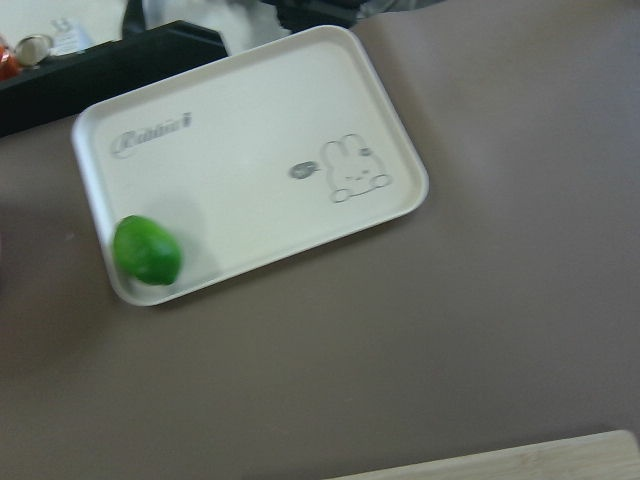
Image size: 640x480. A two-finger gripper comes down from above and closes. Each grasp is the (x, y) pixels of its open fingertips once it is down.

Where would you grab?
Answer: [[124, 283], [178, 226]]

